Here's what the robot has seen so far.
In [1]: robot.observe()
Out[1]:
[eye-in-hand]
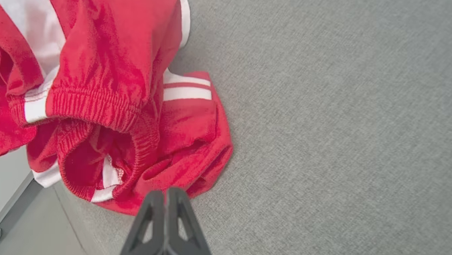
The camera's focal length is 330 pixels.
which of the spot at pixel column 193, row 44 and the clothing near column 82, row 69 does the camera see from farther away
the spot at pixel column 193, row 44
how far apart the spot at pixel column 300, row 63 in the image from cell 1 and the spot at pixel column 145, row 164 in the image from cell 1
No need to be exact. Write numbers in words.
eleven centimetres
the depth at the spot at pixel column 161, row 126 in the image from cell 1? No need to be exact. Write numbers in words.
twenty-two centimetres
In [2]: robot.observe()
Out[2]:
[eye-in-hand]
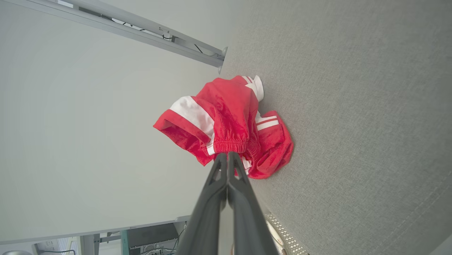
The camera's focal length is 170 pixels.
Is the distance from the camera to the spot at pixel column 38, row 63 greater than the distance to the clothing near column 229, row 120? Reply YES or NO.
YES
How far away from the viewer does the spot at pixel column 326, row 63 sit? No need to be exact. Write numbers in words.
twenty centimetres
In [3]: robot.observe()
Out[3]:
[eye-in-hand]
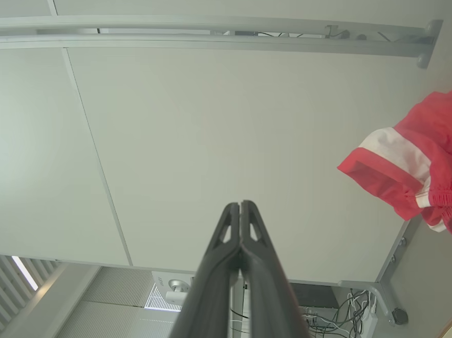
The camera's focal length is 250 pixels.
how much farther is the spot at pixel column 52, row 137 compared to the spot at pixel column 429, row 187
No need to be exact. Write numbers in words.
sixty-three centimetres
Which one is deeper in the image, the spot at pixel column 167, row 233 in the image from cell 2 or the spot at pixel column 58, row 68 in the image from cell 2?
the spot at pixel column 167, row 233 in the image from cell 2
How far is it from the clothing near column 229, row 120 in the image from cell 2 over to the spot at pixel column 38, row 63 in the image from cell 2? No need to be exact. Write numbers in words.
sixty-six centimetres
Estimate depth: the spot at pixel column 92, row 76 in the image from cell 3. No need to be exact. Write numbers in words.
seventy-seven centimetres
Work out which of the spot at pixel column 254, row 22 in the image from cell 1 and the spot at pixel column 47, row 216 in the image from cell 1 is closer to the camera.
the spot at pixel column 254, row 22 in the image from cell 1
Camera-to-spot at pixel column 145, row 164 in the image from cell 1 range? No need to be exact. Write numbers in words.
twenty-one centimetres
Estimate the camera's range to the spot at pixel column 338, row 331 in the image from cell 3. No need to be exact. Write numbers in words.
one hundred fifty-nine centimetres
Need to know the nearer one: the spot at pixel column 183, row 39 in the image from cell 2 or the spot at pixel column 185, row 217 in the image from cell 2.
the spot at pixel column 183, row 39 in the image from cell 2
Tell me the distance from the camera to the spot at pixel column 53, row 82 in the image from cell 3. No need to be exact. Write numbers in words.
seventy-eight centimetres
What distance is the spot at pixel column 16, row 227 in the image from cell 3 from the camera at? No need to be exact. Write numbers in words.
one hundred twelve centimetres
